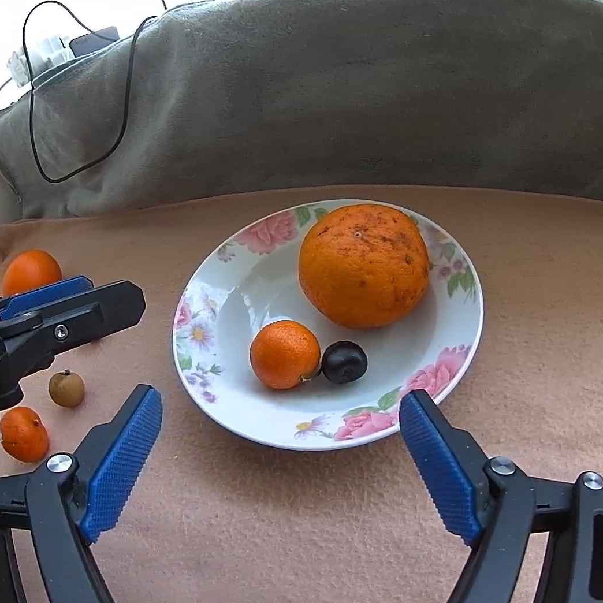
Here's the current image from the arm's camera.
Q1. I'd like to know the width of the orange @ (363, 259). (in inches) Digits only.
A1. 2.8

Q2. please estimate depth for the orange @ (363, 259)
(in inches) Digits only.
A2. 6.8

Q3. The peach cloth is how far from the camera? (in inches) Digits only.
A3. 5.3

